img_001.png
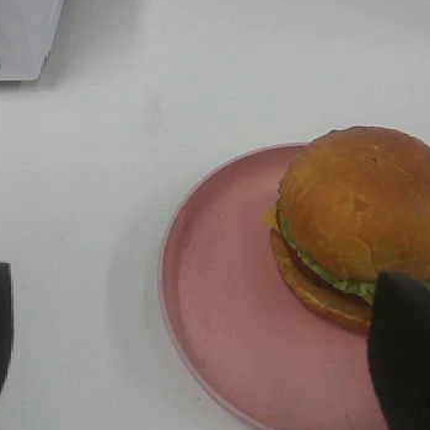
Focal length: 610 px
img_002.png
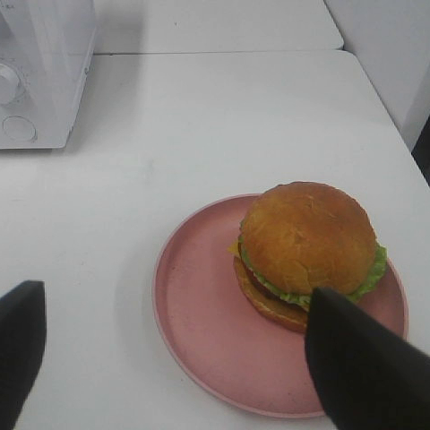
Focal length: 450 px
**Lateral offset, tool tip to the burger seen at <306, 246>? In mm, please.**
94 mm right to line up with the burger seen at <306, 246>.

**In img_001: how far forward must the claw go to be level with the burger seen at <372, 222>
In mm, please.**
About 183 mm.

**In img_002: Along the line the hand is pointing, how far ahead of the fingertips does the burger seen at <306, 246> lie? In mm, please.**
Roughly 185 mm ahead of the tips.

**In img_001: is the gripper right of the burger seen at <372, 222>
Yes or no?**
no

